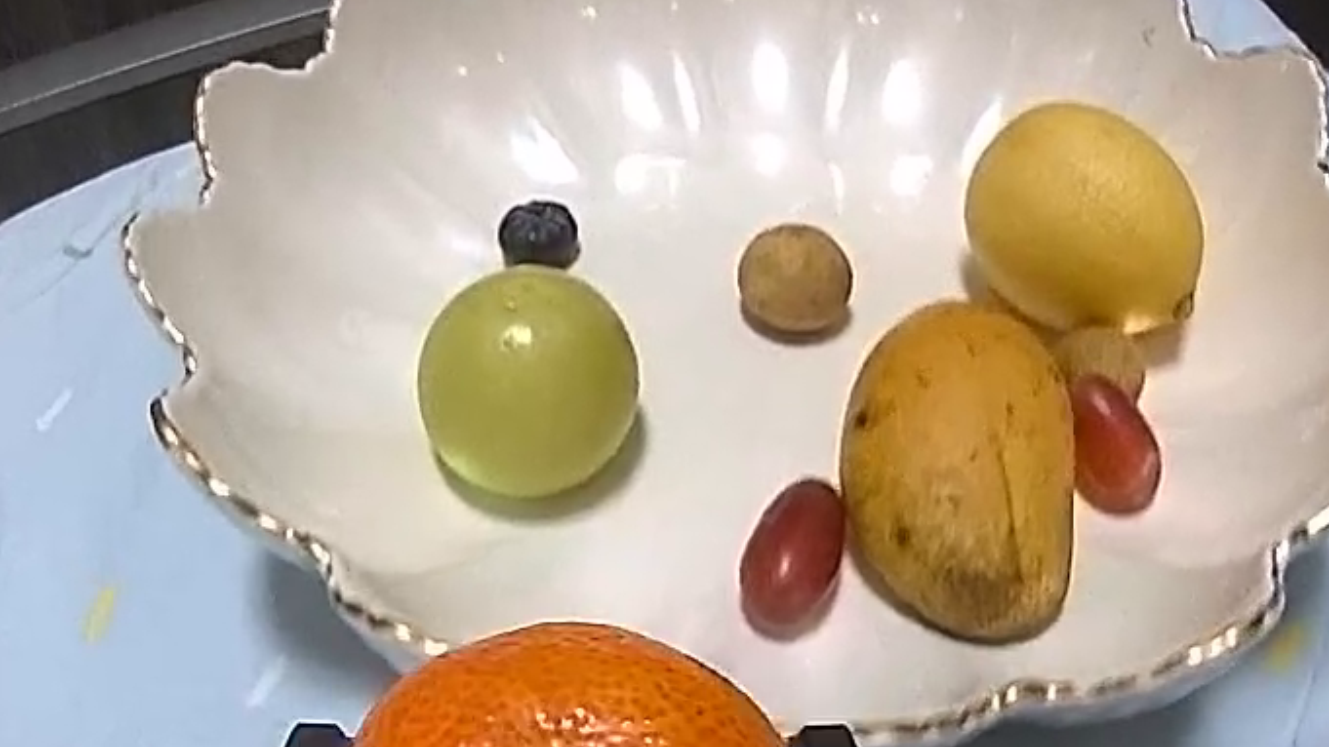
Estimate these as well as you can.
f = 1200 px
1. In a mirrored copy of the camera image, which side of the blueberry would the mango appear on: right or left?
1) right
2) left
2) left
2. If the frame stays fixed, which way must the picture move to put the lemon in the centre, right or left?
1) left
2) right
1) left
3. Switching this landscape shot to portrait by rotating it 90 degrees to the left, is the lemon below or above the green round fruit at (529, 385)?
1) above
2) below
1) above
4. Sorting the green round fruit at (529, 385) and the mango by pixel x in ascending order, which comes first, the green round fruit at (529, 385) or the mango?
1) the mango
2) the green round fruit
2) the green round fruit
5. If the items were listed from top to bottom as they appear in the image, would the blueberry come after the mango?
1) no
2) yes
1) no
